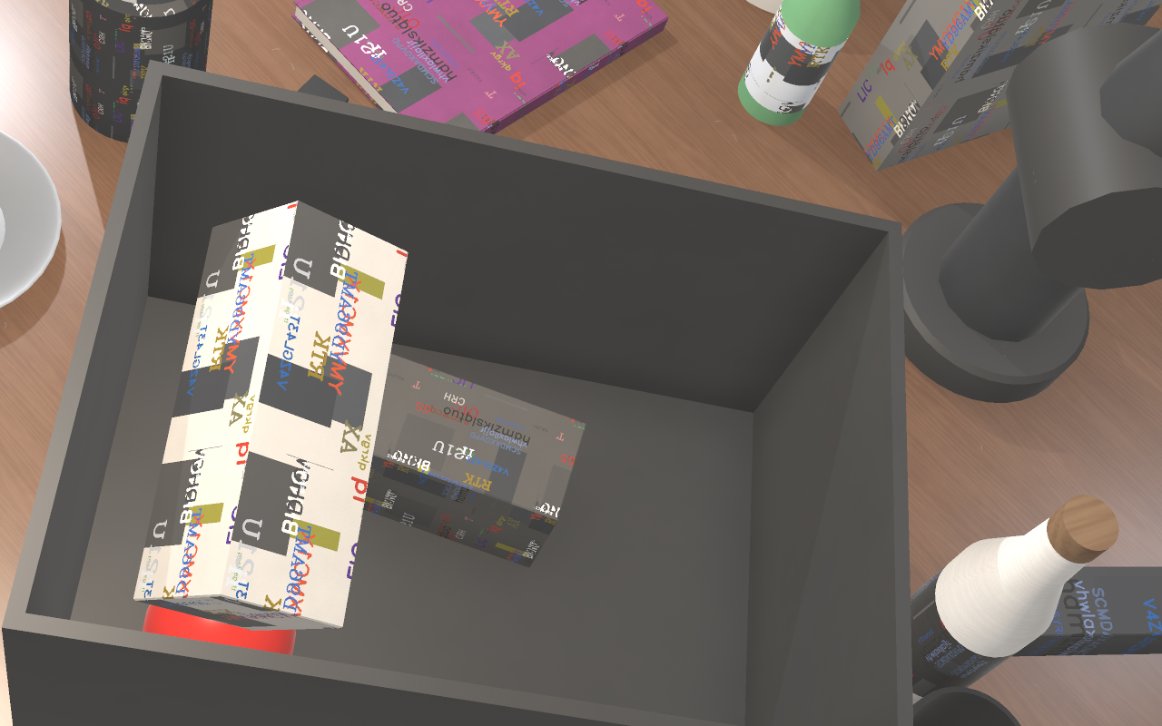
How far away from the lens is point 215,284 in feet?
2.833

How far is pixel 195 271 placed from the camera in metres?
1.002

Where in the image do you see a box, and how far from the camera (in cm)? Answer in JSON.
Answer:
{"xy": [274, 423], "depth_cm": 80.8}

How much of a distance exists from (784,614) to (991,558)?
4.93 inches

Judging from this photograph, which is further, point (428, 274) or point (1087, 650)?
point (1087, 650)

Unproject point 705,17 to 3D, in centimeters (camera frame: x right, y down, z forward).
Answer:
(9.2, -25.3, 125.5)

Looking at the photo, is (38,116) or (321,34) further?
(321,34)

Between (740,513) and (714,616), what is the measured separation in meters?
0.072

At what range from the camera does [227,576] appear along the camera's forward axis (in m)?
0.778

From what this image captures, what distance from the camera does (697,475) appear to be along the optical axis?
1.066 meters

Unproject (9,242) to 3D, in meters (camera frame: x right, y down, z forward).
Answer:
(-0.341, -0.072, 1.020)

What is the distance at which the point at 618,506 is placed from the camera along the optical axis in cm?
104.2

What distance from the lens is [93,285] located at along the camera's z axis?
78.2cm

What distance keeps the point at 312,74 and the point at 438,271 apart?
0.766 feet

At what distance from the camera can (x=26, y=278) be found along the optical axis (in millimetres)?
1002

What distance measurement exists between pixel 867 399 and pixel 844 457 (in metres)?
0.037

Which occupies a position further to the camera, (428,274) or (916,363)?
(916,363)

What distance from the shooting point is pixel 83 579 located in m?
0.938
